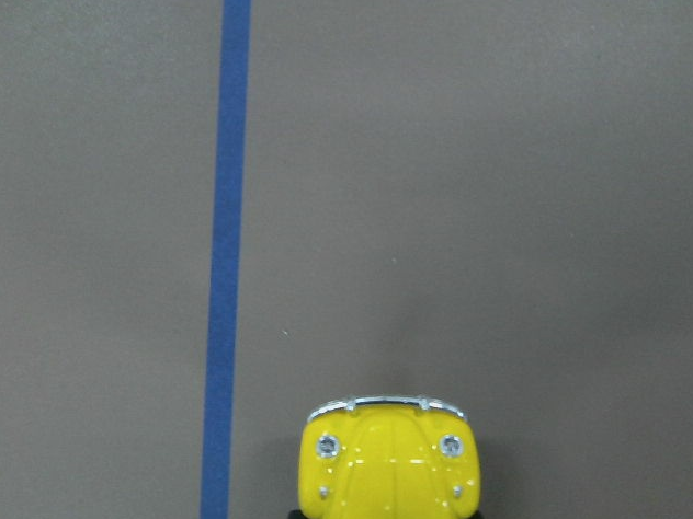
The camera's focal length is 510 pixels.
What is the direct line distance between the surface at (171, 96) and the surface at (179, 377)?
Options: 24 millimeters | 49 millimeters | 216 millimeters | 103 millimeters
103 millimeters
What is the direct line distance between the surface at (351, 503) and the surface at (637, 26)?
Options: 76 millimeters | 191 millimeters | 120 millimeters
191 millimeters
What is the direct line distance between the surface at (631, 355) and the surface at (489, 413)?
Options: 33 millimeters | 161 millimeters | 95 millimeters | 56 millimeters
56 millimeters
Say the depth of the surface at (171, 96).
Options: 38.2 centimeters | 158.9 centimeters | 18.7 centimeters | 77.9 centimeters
18.7 centimeters
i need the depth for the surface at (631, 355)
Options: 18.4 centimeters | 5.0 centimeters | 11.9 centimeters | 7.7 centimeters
18.4 centimeters
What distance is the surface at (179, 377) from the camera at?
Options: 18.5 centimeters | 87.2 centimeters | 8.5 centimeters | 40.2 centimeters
18.5 centimeters
